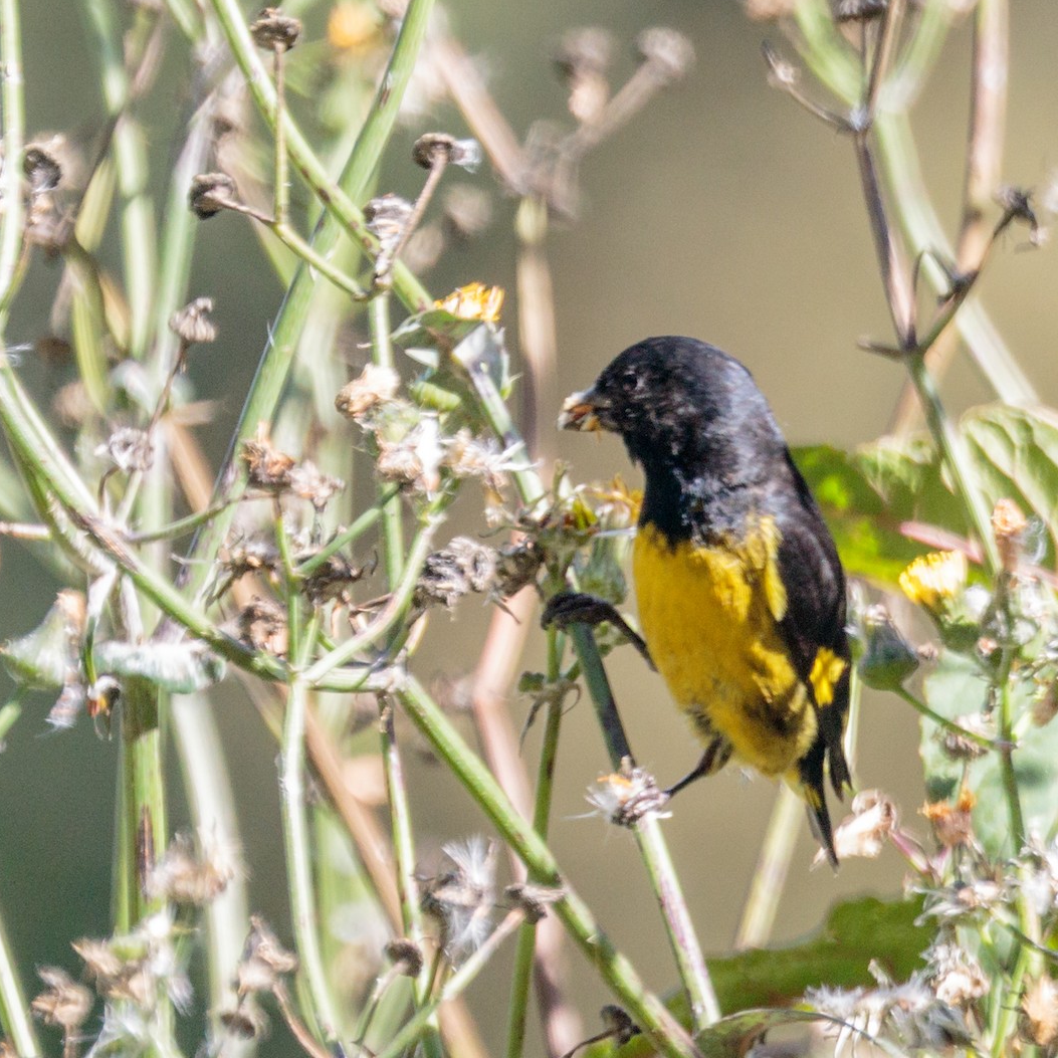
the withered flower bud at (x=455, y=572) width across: 0.3 inches.
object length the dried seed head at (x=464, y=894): 0.8 inches.
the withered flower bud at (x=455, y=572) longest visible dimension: 0.6 inches.
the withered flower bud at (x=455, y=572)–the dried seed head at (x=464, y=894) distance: 2.2 inches.
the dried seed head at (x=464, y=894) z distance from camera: 15.6 inches.
